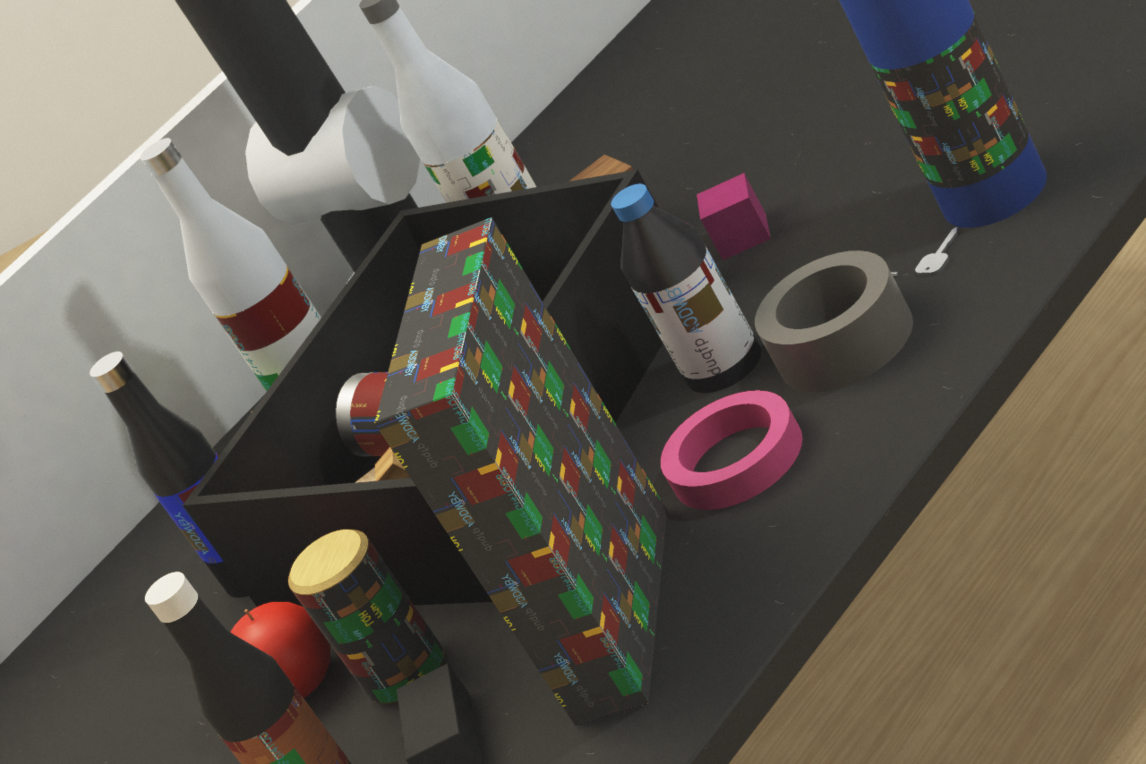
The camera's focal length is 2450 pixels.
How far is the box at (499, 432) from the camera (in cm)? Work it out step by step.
Actual span ≈ 31.6 cm
Edges: (411, 285), (650, 682)
Apparent span = sqrt((650 - 411)^2 + (682 - 285)^2) = 463 px
Depth = focal length * actual span / apparent span = 2450 * 31.6 / 463 = 167.2 cm
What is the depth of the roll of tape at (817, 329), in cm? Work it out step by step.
Actual span ≈ 10.9 cm
Edges: (769, 354), (899, 289)
Apparent span = sqrt((899 - 769)^2 + (354 - 289)^2) = 145 px
Depth = focal length * actual span / apparent span = 2450 * 10.9 / 145 = 184.2 cm
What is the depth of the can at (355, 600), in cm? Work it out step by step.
Actual span ≈ 12.3 cm
Edges: (314, 542), (412, 680)
Apparent span = sqrt((412 - 314)^2 + (680 - 542)^2) = 169 px
Depth = focal length * actual span / apparent span = 2450 * 12.3 / 169 = 178.3 cm
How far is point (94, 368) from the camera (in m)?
1.938
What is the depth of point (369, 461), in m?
2.097
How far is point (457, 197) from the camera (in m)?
2.155
